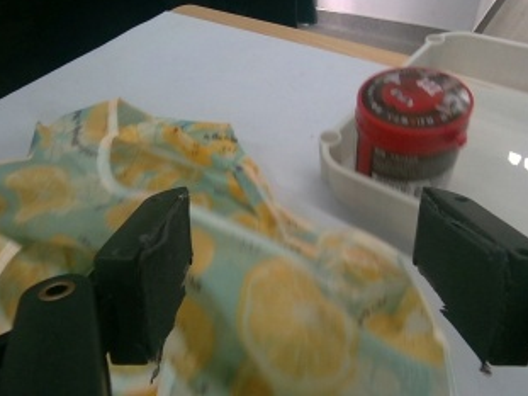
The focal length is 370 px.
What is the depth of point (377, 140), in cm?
20.8
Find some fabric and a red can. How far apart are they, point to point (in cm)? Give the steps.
Fabric: pixel (245, 347), depth ~ 17.3 cm
Red can: pixel (415, 106), depth ~ 20.3 cm
Offset in the image plane ~ 15.1 cm
Depth offset = 20.3 - 17.3 = 3.0 cm
Total distance = sqrt(offset in the image plane**2 + depth offset**2) = sqrt(15.1**2 + 3.0**2) = 15.4 cm
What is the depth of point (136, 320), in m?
0.068
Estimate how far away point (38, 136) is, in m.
0.313
